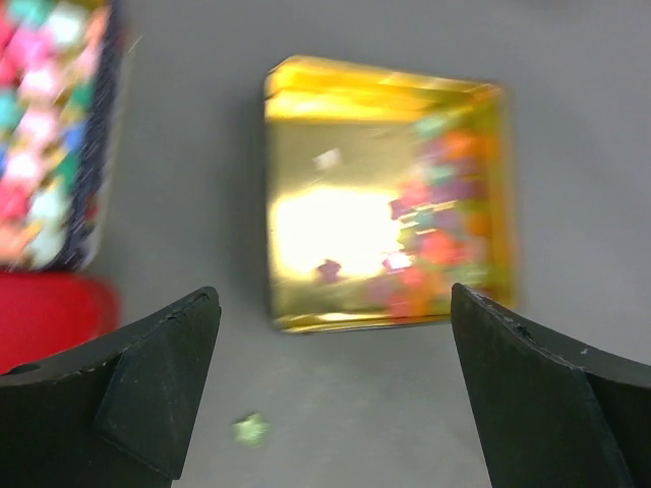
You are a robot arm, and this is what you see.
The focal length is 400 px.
Is the surface at 477,364 farther from the camera than the surface at 580,45, or is it the other way around? Answer in a sentence. -> The surface at 580,45 is farther.
Is the surface at 62,29 farther from the camera than the surface at 614,109, or is it the other way around? Answer in a sentence. -> The surface at 614,109 is farther.
i need the depth for the surface at 174,138
(Unit: mm) Tell me briefly. -> 272 mm, roughly.
Depth to the surface at 353,74, please. (Unit: mm) Answer in a sentence. -> Its depth is about 262 mm.
Give me the range from the camera to the surface at 352,178. (Unit: mm) Tell me briefly. -> About 301 mm from the camera.
